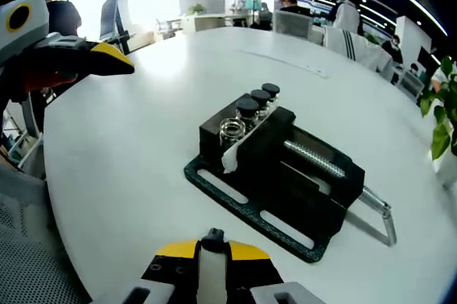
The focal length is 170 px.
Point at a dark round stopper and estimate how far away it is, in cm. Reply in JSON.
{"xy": [248, 107], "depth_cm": 13.0}
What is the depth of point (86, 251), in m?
0.118
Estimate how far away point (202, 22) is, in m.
2.958
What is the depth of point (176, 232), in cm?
13.4
